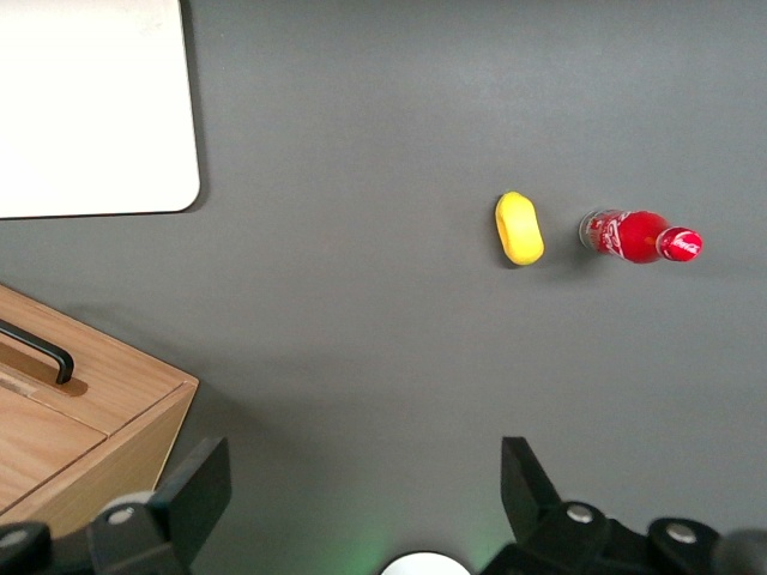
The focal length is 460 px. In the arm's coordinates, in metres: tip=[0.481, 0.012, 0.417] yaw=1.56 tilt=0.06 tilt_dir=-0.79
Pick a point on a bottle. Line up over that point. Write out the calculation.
Bottle: at (638, 236)
Where the gripper would land: (398, 271)
Error right in the picture ~ 0.227 m
Error up in the picture ~ 0.047 m
Picture right, in the arm's axes = (cos(yaw), sin(yaw)) = (cos(1.56), sin(1.56)) = (0.011, 1.000)
Picture up, in the arm's axes = (-sin(yaw), cos(yaw)) = (-1.000, 0.011)
Move = error right * picture right + error up * picture up = 0.227 * (0.011, 1.000) + 0.047 * (-1.000, 0.011) = (-0.045, 0.228) m
Target = tip + move = (0.481, 0.012) + (-0.045, 0.228) = (0.436, 0.240) m
Distance to move = sqrt((-0.045)**2 + 0.228**2) = 0.232 m
Lined up already (within 0.02 m)? 0.232 >= 0.02, so no
